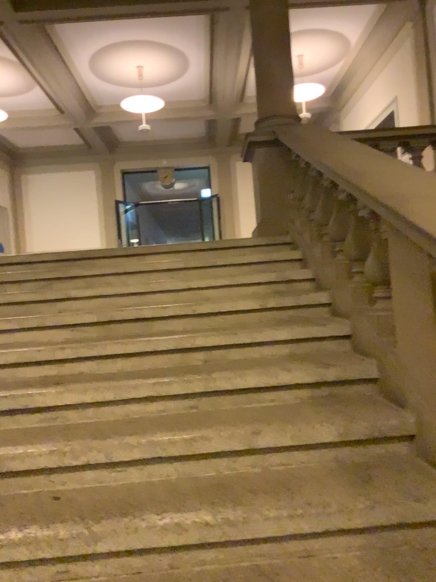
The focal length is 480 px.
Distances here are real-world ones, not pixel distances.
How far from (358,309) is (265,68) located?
2763 millimetres

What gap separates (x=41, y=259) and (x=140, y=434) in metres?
2.44

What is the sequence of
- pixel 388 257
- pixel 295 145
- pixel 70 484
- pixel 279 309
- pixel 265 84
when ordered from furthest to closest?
pixel 265 84 → pixel 295 145 → pixel 279 309 → pixel 388 257 → pixel 70 484

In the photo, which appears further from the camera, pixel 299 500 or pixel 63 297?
pixel 63 297

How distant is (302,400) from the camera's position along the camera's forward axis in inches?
79.5

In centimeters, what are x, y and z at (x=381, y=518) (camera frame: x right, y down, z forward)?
(48, 68, 140)

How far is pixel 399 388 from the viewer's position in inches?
75.7

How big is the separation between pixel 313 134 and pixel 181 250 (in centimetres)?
126

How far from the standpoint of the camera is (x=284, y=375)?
7.10 ft

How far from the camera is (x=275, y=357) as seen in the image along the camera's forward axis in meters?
2.32

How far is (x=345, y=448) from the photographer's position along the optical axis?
1.78 metres

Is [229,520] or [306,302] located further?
[306,302]

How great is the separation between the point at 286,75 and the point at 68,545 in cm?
414

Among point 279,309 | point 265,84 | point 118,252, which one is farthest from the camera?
point 265,84

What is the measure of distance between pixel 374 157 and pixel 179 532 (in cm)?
203

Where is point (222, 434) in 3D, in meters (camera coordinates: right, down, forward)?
(0.02, 0.55, 1.78)

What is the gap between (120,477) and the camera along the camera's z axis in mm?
1733

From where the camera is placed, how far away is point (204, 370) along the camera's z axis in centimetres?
224

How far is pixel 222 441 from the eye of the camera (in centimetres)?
175

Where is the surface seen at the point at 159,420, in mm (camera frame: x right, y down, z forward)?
(-228, 533, 1891)

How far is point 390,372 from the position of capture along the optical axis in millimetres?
2006

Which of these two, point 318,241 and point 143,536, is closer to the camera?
point 143,536

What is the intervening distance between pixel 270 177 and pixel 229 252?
910mm
